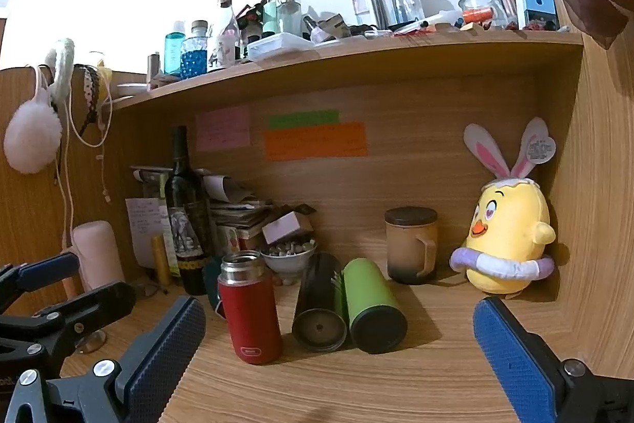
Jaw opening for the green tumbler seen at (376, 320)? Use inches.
Looks like 2.2 inches.
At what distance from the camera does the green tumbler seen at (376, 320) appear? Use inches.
Around 13.4 inches.
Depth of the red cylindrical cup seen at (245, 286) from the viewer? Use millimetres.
Its depth is about 313 millimetres.
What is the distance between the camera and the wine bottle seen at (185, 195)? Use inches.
19.2 inches, roughly.
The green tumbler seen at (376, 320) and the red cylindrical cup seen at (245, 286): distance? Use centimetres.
Close to 14.8 centimetres.
